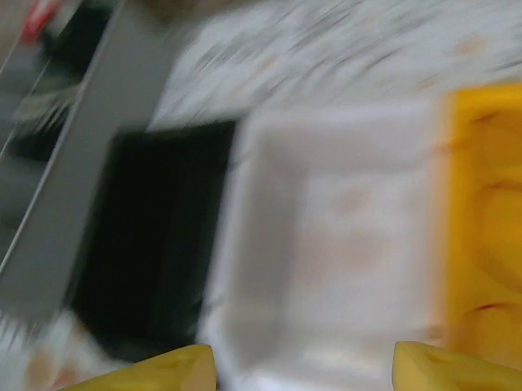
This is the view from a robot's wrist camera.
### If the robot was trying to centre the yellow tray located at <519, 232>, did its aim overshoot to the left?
Yes.

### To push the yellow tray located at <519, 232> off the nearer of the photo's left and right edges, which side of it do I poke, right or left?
Left.

